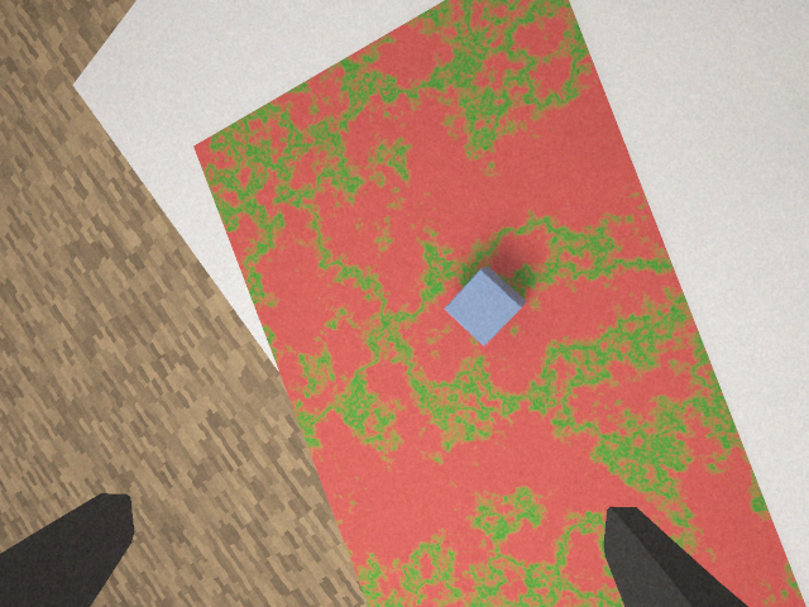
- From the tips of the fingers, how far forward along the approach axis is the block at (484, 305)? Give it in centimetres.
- Roughly 25.4cm
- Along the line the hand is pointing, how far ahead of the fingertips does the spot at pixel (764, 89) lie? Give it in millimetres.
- Roughly 259mm
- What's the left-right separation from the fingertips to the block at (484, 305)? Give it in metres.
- Right by 0.053m
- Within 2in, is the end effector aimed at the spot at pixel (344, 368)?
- No
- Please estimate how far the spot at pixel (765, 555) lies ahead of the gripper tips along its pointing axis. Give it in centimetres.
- Roughly 22.4cm
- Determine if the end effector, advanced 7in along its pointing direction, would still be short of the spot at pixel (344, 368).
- Yes
